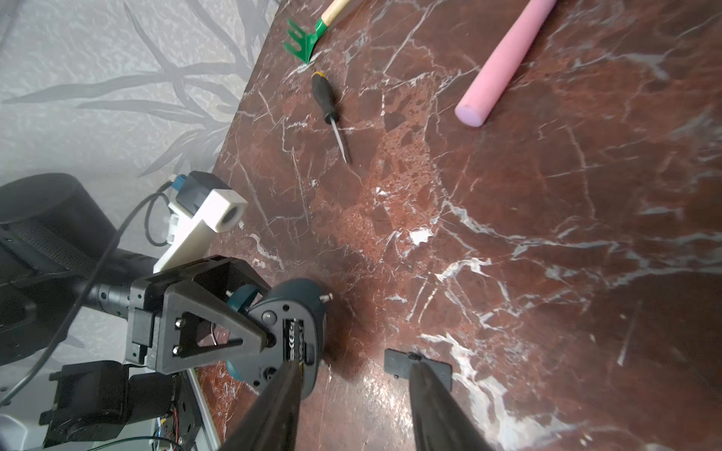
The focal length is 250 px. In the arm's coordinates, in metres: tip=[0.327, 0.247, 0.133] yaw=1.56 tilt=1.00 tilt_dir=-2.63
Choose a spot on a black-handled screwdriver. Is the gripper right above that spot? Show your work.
Black-handled screwdriver: pixel (322, 90)
Where the gripper would land: (458, 350)
Offset right in the image ≈ -0.132 m
Offset up in the image ≈ 0.299 m
Image right, in the arm's axes = (cos(yaw), sin(yaw)) = (cos(1.56), sin(1.56)) = (0.011, 1.000)
Image up, in the arm's axes = (-sin(yaw), cos(yaw)) = (-1.000, 0.011)
Move = offset right × image right + offset up × image up = -0.132 × (0.011, 1.000) + 0.299 × (-1.000, 0.011) = (-0.300, -0.129) m
New position = tip + move = (0.327, 0.247) + (-0.300, -0.129) = (0.027, 0.118) m
Distance to move = √((-0.300)² + (-0.129)²) = 0.327 m
Lined up (within 0.02 m)? 0.327 ≥ 0.02, so no
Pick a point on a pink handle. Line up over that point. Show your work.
Pink handle: pixel (480, 99)
Where the gripper would land: (458, 350)
Offset right in the image ≈ 0.048 m
Offset up in the image ≈ 0.175 m
Image right, in the arm's axes = (cos(yaw), sin(yaw)) = (cos(1.56), sin(1.56)) = (0.011, 1.000)
Image up, in the arm's axes = (-sin(yaw), cos(yaw)) = (-1.000, 0.011)
Move = offset right × image right + offset up × image up = 0.048 × (0.011, 1.000) + 0.175 × (-1.000, 0.011) = (-0.174, 0.050) m
New position = tip + move = (0.327, 0.247) + (-0.174, 0.050) = (0.153, 0.297) m
Distance to move = √((-0.174)² + 0.050²) = 0.181 m
Already lined up (within 0.02 m)? 0.181 ≥ 0.02, so no
